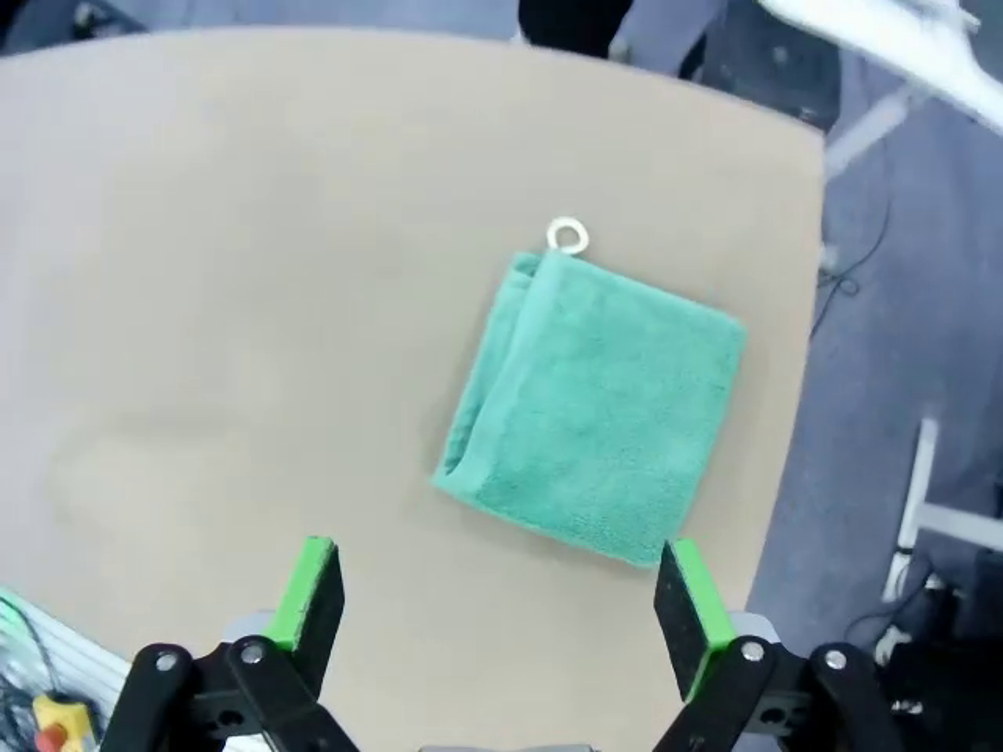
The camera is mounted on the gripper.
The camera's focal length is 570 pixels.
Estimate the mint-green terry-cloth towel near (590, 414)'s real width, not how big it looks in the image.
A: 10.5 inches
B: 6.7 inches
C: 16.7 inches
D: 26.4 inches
B
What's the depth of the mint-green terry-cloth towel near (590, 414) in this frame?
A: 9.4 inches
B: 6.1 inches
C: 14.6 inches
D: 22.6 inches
C
